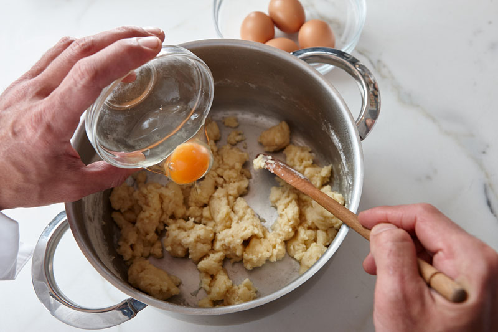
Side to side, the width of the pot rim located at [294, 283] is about 0.21 m.
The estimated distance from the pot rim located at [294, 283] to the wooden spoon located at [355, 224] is 0.06 m.
